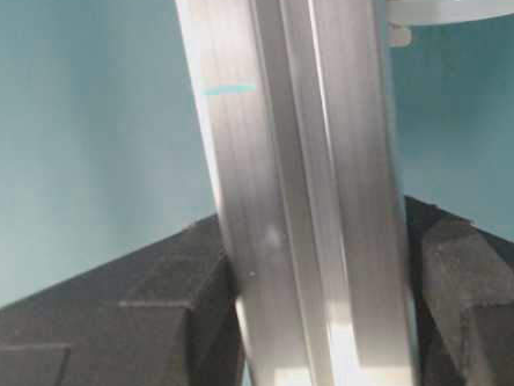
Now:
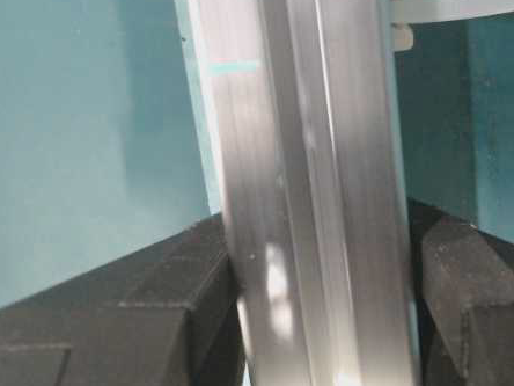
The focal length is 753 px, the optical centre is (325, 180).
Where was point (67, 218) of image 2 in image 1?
[152, 44]
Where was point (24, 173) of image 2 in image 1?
[124, 13]
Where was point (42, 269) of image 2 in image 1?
[135, 81]
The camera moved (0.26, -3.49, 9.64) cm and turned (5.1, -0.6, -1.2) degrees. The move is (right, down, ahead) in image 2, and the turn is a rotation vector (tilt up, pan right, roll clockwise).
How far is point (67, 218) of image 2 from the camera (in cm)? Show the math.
In image 1: (152, 44)
Lens distortion: small
With the camera's turn undone = (152, 44) rotated by (-5.1, 0.6, 1.2) degrees = (164, 109)
Shift in y = 109 - 218 = -109 px
Pixels from centre = 109 - 180 = -71 px
Depth = (focal length * move down - pixels from centre * move ahead) / shift = (753 * (-3.49) - (-71) * 9.64) / (-109) = (-2627.97 - (-684.44)) / (-109) = -1943.53 / (-109) = 17.8 cm
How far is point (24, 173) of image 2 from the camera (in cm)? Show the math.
In image 1: (124, 13)
Lens distortion: small
With the camera's turn undone = (124, 13) rotated by (-5.1, 0.6, 1.2) degrees = (138, 79)
Shift in x = 138 - 24 = 114 px
Pixels from centre = 138 - 325 = -187 px
Depth = (focal length * move right - pixels from centre * move ahead) / shift = (753 * 0.26 - (-187) * 9.64) / 114 = (195.78 - (-1802.68)) / 114 = 1998.46 / 114 = 17.5 cm
